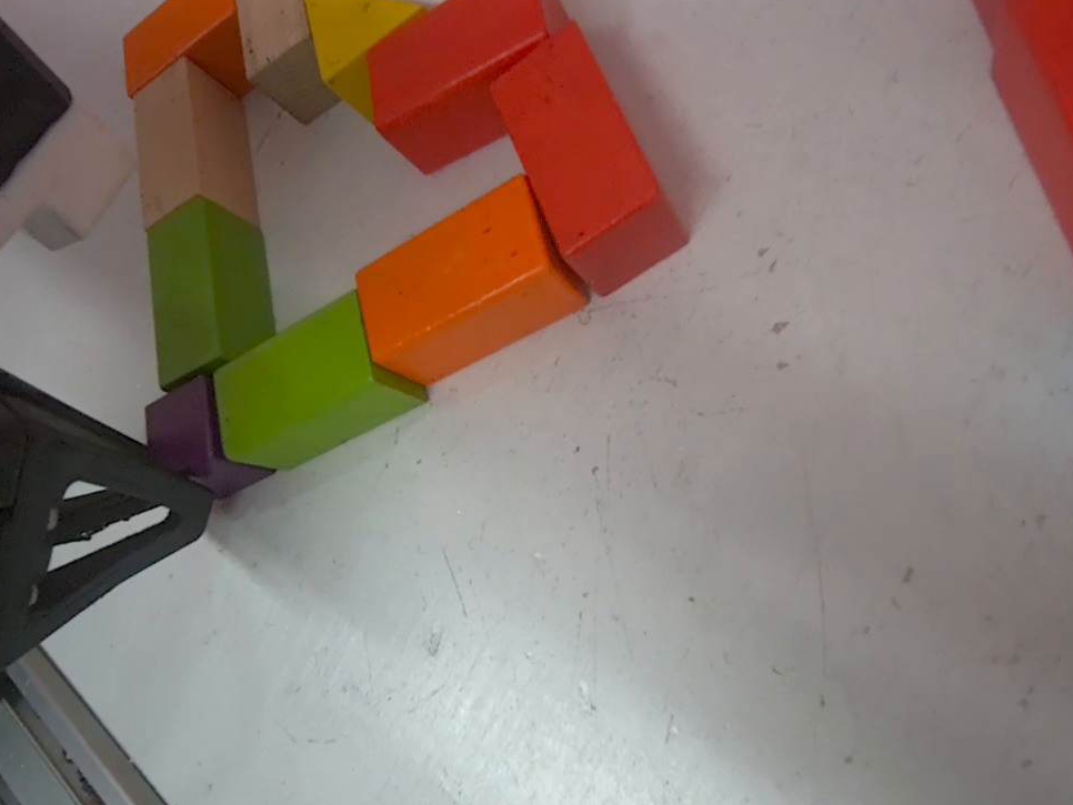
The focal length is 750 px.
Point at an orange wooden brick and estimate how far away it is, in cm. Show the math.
Location: (463, 290)
Edge pixels: (367, 335), (550, 242)
Apparent size = √((550 - 367)² + (335 - 242)²) = 205 px
Actual size ≈ 6.1 cm
Distance = focal length × actual size / apparent size = 750 × 6.1 / 205 = 22.3 cm
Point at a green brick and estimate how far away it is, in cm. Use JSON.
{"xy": [300, 396], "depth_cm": 23.3}
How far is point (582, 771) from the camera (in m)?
0.20
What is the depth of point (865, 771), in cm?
17.1
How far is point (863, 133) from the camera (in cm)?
19.7
